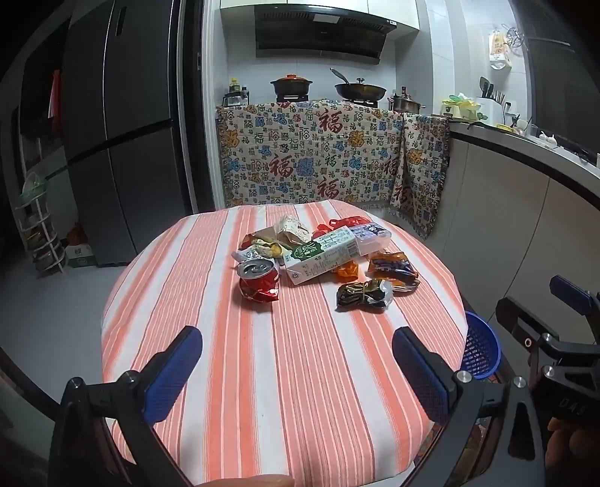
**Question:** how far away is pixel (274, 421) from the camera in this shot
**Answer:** approx. 19.2 cm

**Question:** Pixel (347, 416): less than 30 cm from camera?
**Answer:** yes

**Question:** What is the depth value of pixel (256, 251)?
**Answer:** approx. 39.8 cm

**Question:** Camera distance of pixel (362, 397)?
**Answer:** approx. 21.2 cm

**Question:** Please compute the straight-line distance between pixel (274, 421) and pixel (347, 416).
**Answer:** approx. 7.6 cm

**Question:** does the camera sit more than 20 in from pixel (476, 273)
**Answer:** yes

